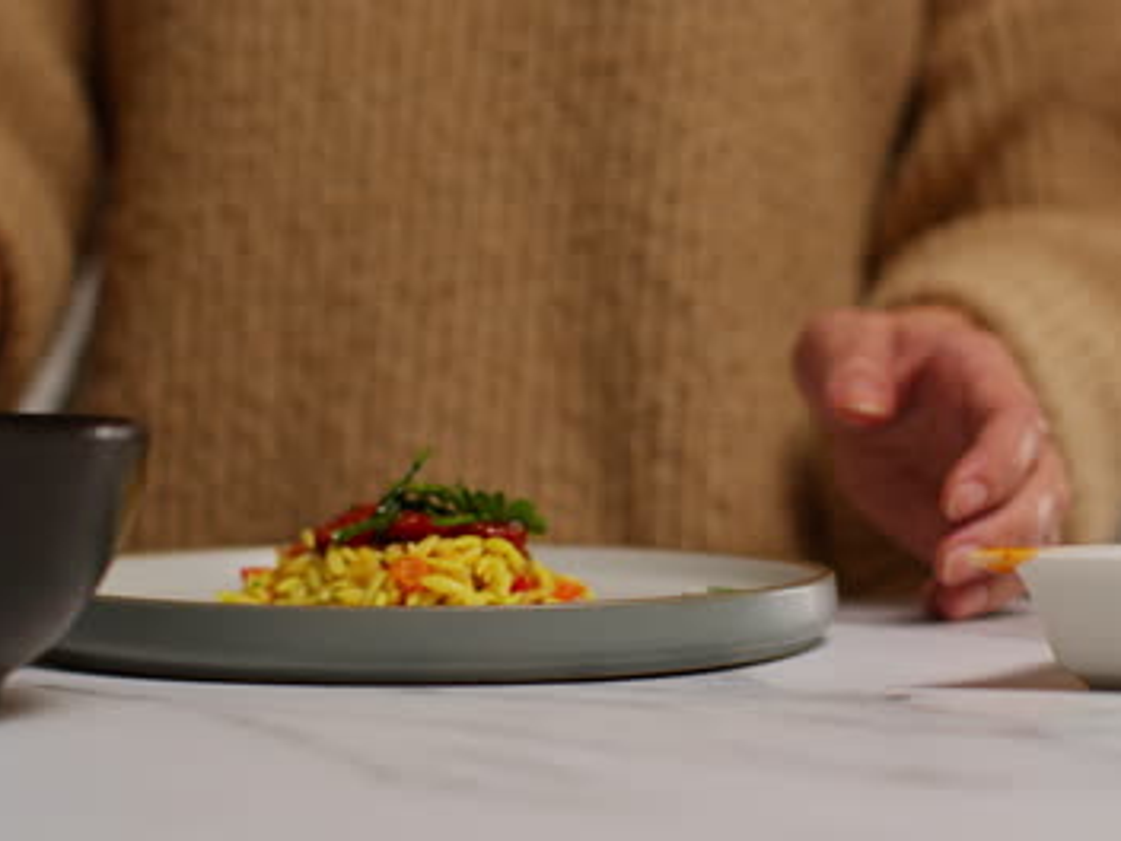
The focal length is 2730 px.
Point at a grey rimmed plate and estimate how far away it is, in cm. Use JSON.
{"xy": [453, 641], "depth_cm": 86.6}
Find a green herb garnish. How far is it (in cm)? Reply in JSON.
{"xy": [441, 508], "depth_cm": 98.1}
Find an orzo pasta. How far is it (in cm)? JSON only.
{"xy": [415, 555], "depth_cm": 94.3}
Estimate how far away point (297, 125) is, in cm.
141.0
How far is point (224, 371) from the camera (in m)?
1.405
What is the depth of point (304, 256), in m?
1.409
